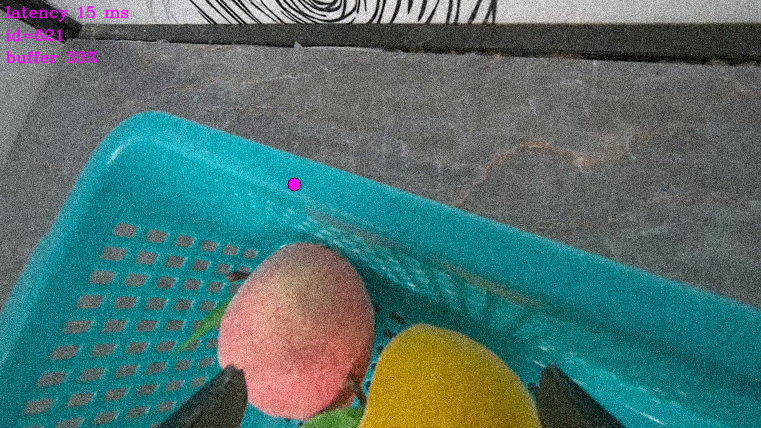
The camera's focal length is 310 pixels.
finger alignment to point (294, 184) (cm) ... left by 3.7 and up by 3.9
